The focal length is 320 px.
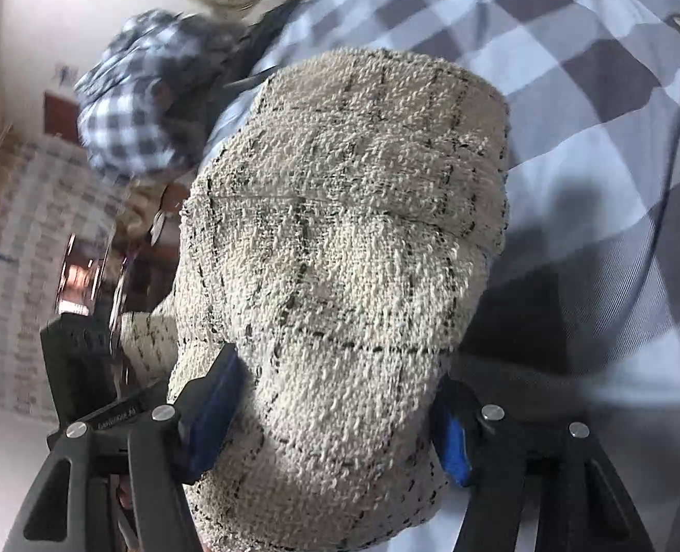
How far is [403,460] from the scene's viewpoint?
0.277ft

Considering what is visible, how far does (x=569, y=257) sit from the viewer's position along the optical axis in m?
0.15

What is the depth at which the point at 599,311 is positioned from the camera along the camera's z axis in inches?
5.17

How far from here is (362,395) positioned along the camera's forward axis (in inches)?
3.29

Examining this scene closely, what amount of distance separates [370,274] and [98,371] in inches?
6.22

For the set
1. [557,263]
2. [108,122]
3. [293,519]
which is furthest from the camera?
[108,122]

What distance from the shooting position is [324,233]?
9.5cm

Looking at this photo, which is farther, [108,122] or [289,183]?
[108,122]

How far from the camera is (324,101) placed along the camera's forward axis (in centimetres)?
10.1

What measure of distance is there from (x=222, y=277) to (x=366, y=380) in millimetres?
58

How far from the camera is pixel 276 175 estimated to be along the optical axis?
0.318 feet

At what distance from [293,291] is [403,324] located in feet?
0.11

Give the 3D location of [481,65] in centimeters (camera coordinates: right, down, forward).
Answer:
(12.8, -18.5, 21.8)

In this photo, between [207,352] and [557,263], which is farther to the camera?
[557,263]

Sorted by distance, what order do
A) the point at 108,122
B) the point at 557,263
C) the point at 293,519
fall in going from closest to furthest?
the point at 293,519 → the point at 557,263 → the point at 108,122

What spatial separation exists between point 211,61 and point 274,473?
1400mm

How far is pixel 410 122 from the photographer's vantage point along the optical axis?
98 millimetres

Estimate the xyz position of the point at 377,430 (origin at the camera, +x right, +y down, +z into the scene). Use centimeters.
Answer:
(1.1, 4.3, 8.1)

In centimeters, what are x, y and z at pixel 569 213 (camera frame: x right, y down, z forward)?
(14.1, -3.7, 15.6)

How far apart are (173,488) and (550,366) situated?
181 mm

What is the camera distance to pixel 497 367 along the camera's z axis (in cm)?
16.9

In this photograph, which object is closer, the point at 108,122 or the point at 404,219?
the point at 404,219
